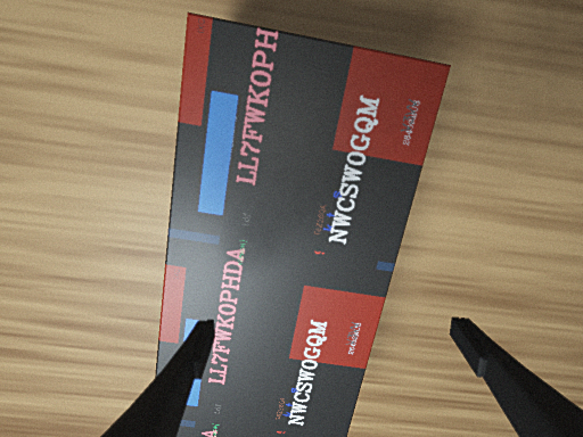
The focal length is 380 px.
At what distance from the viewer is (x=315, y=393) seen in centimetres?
14.8

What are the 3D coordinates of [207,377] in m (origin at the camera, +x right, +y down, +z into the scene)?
(-0.032, 0.061, 0.145)

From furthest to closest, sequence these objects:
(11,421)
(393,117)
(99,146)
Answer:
(11,421) > (99,146) > (393,117)

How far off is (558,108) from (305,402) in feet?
0.564

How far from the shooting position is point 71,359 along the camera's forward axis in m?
0.207

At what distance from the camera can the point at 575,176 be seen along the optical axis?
0.604 ft

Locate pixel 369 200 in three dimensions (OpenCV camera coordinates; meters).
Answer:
(0.026, -0.006, 0.126)

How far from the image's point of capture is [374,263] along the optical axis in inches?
5.21

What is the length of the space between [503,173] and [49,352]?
0.253m

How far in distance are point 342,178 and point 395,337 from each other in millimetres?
123

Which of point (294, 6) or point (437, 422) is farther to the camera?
point (437, 422)

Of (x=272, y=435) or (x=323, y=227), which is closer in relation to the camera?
(x=323, y=227)

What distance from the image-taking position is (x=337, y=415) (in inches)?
5.97

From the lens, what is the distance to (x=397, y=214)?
5.01 inches

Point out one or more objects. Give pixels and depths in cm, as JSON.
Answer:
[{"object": "box", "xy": [287, 220], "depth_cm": 12.7}]

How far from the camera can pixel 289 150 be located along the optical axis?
0.394 ft

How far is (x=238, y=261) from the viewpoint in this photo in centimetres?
13.1

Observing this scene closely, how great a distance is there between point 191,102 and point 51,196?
10.9 centimetres
